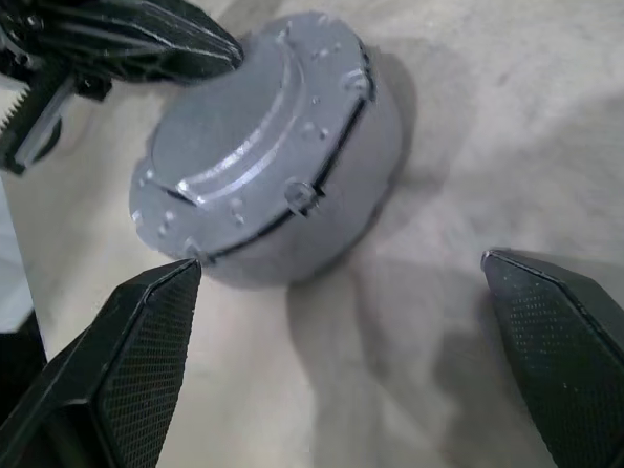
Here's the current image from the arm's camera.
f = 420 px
the motor housing at (321, 191) range from camera:
100 millimeters
depth to the surface at (566, 70):
112 millimeters
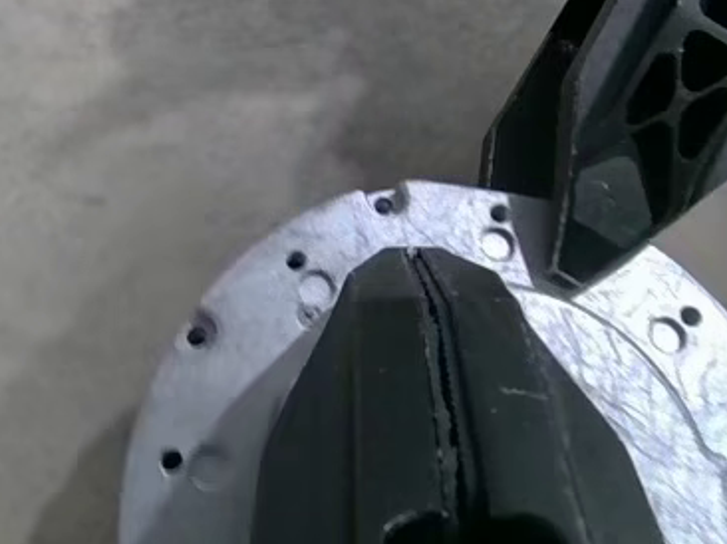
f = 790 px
the silver-grey lid at (275, 328) range from camera:
105 millimeters
depth to the surface at (110, 181):
151 millimeters
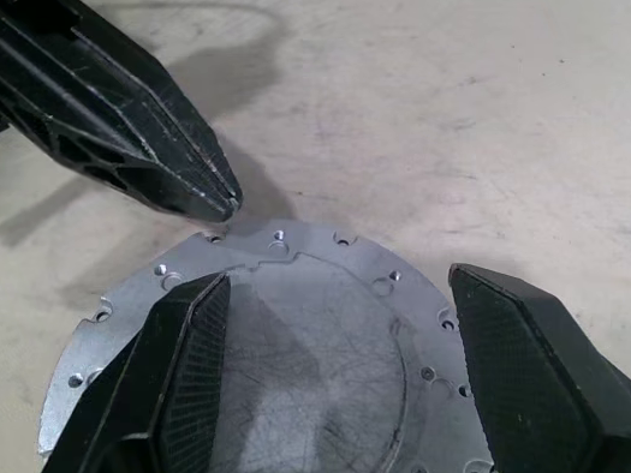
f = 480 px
the surface at (522, 72) range from camera:
209 millimeters
depth to the silver-grey lid at (305, 384):
98 millimeters
